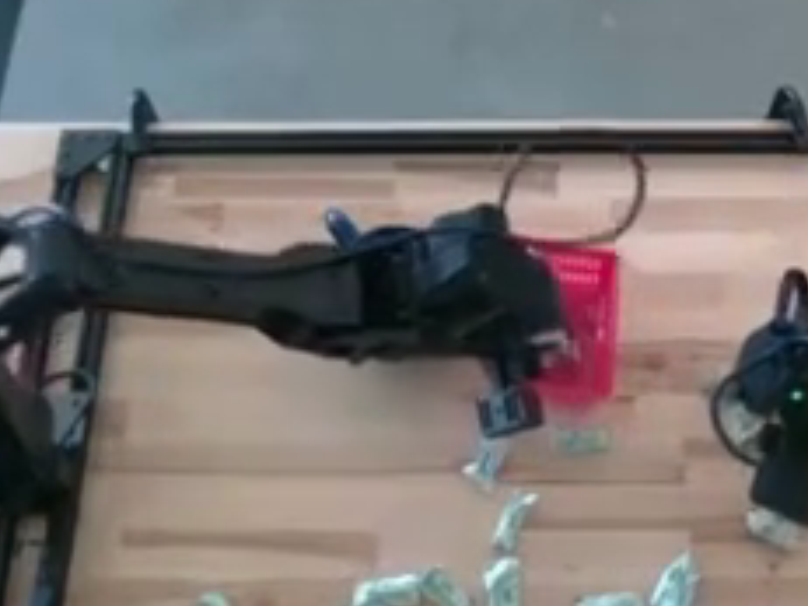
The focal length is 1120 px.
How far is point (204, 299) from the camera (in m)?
0.716
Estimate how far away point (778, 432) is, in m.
0.910
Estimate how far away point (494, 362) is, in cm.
89.4
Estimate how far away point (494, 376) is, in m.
0.894
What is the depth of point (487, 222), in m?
0.899
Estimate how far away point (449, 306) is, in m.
0.773
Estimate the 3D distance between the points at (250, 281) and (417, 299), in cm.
11.7
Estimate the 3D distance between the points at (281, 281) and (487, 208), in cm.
21.6
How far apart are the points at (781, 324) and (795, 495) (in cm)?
15.4
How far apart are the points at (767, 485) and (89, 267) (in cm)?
51.8
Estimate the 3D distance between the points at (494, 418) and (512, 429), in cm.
1.7
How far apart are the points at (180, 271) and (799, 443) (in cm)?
49.6
